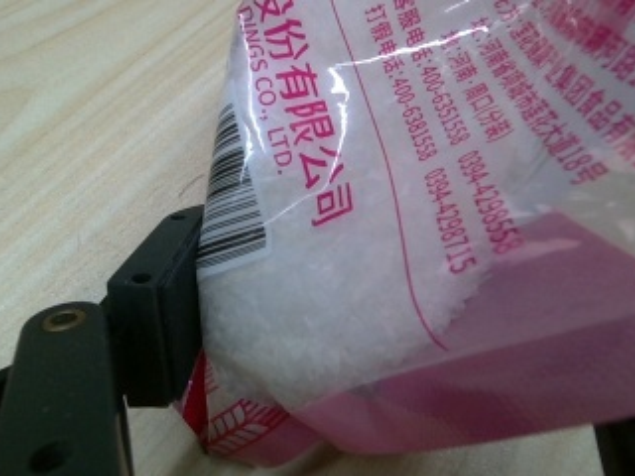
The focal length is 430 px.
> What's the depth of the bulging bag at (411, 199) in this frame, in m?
I'd say 0.073m.
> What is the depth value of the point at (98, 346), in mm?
About 62mm.
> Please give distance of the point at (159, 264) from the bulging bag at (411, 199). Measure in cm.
I get 4.4cm.
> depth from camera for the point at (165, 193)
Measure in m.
Somewhere near 0.119m.
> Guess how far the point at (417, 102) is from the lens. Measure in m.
Close to 0.083m.
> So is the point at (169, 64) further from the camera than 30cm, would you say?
no
